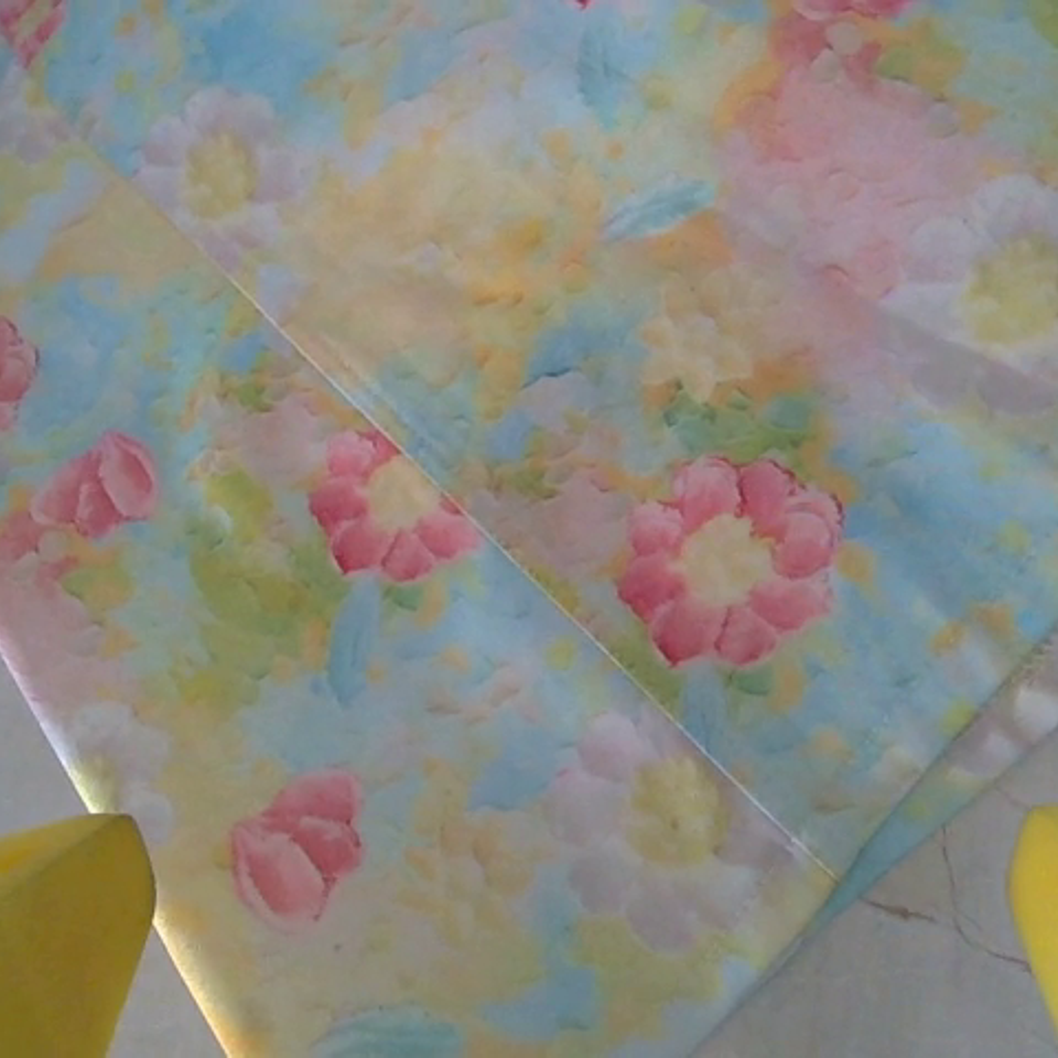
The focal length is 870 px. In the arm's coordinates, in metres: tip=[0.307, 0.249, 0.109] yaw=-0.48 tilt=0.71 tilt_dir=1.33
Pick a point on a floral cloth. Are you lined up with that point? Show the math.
Floral cloth: at (532, 468)
Where the gripper would land if it went straight down: (666, 796)
Offset right in the image ≈ -0.028 m
Offset up in the image ≈ 0.074 m
Image right, in the arm's axes = (cos(yaw), sin(yaw)) = (cos(-0.48), sin(-0.48)) = (0.887, -0.462)
Image up, in the arm's axes = (-sin(yaw), cos(yaw)) = (0.462, 0.887)
Move = offset right × image right + offset up × image up = -0.028 × (0.887, -0.462) + 0.074 × (0.462, 0.887) = (0.009, 0.079) m
Goal = tip + move = (0.307, 0.249) + (0.009, 0.079) = (0.316, 0.328) m
Distance to move = √(0.009² + 0.079²) = 0.080 m
Lined up (within 0.02 m)? 0.080 ≥ 0.02, so no
